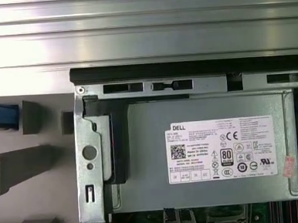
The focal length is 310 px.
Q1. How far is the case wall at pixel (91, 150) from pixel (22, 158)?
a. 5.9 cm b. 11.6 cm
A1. b. 11.6 cm

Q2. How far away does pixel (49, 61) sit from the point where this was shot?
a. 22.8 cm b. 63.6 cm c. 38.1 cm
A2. c. 38.1 cm

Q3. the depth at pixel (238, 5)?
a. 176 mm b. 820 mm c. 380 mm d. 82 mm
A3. c. 380 mm

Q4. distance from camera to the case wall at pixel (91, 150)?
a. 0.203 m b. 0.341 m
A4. a. 0.203 m

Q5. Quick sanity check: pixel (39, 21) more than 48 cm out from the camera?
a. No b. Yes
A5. a. No

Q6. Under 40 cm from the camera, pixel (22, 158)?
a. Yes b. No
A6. a. Yes

